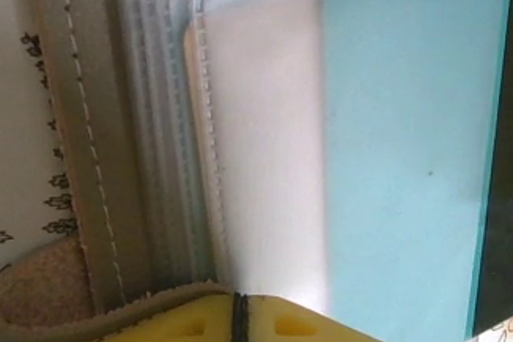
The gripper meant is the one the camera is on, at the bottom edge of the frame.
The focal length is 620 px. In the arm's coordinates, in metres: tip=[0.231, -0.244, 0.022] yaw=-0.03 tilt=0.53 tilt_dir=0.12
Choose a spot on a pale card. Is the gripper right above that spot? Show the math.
Pale card: pixel (260, 148)
Where the gripper would land: (203, 287)
Offset right in the picture ≈ 0.003 m
Offset up in the picture ≈ 0.029 m
Picture right, in the arm's axes = (cos(yaw), sin(yaw)) = (cos(-0.03), sin(-0.03)) = (1.000, -0.030)
Picture up, in the arm's axes = (-sin(yaw), cos(yaw)) = (0.030, 1.000)
Move = offset right * picture right + offset up * picture up = 0.003 * (1.000, -0.030) + 0.029 * (0.030, 1.000) = (0.004, 0.029) m
New position = tip + move = (0.231, -0.244) + (0.004, 0.029) = (0.235, -0.215) m
Distance to move = sqrt(0.004^2 + 0.029^2) = 0.029 m
Lined up (within 0.02 m)? 0.029 >= 0.02, so no
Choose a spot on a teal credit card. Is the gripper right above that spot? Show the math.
Teal credit card: pixel (409, 148)
Where the gripper would land: (203, 287)
Offset right in the picture ≈ 0.031 m
Offset up in the picture ≈ 0.022 m
Picture right, in the arm's axes = (cos(yaw), sin(yaw)) = (cos(-0.03), sin(-0.03)) = (1.000, -0.030)
Picture up, in the arm's axes = (-sin(yaw), cos(yaw)) = (0.030, 1.000)
Move = offset right * picture right + offset up * picture up = 0.031 * (1.000, -0.030) + 0.022 * (0.030, 1.000) = (0.032, 0.021) m
New position = tip + move = (0.231, -0.244) + (0.032, 0.021) = (0.263, -0.223) m
Distance to move = sqrt(0.032^2 + 0.021^2) = 0.038 m
Lined up (within 0.02 m)? 0.038 >= 0.02, so no
